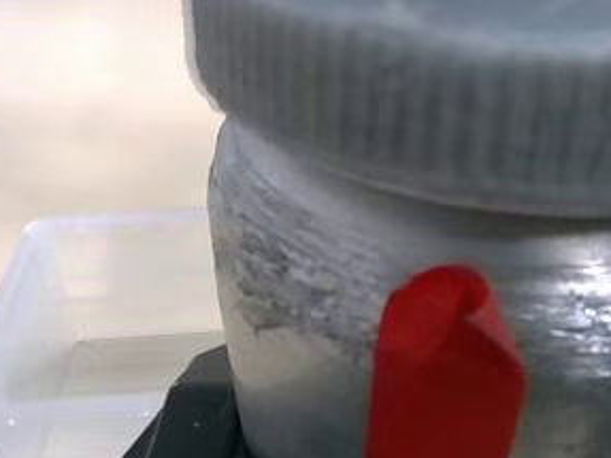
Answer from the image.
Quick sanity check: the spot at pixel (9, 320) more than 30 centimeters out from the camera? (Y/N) N
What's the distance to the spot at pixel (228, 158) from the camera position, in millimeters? Around 64 millimeters.
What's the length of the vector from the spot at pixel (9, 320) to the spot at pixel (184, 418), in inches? I get 7.2 inches.
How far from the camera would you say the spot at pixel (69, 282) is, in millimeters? Approximately 294 millimeters.
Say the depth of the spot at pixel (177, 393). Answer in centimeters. Maybe 7.5 centimeters.
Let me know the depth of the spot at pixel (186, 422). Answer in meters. Roughly 0.071 meters from the viewpoint.
